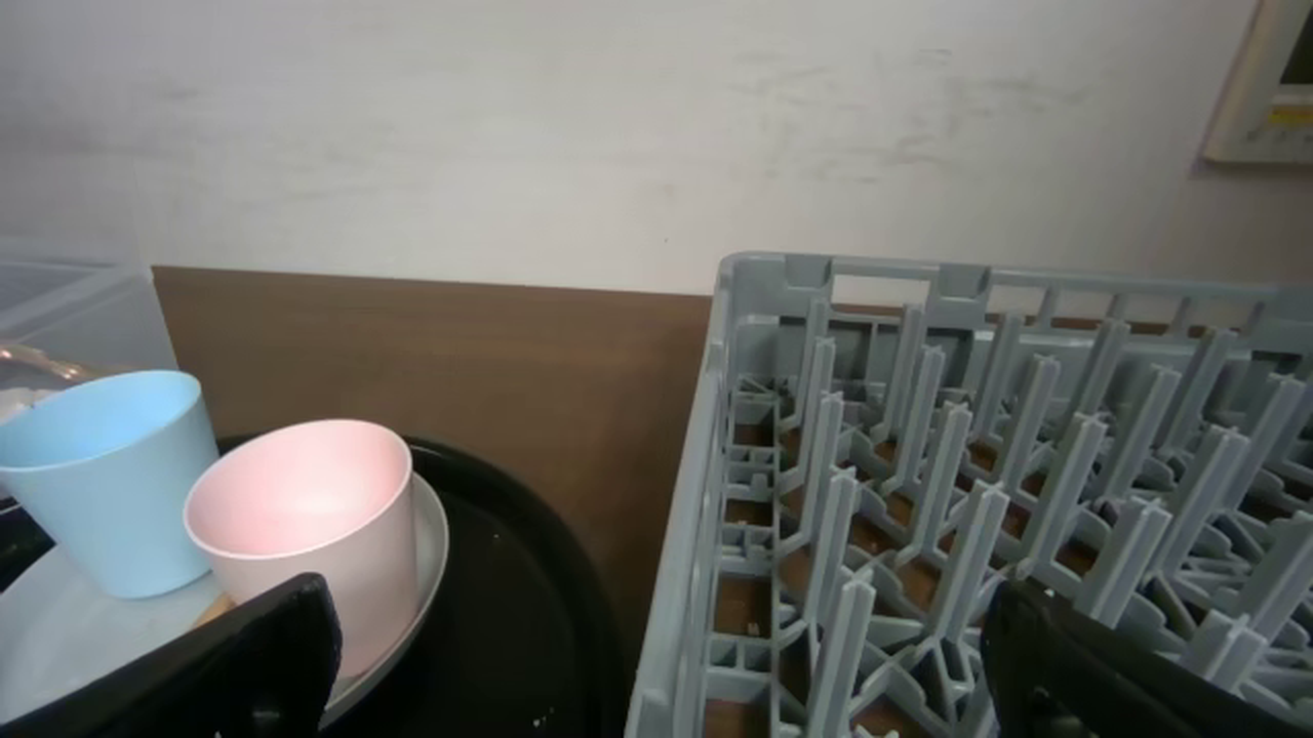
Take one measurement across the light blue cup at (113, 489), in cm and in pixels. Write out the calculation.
Physical span ≈ 9.9 cm
Edge pixels: (90, 384), (137, 598)
Span in pixels = √((137 - 90)² + (598 - 384)²) = 219 px
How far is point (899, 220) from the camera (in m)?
0.568
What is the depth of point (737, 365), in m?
0.451
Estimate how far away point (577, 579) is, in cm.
29.7
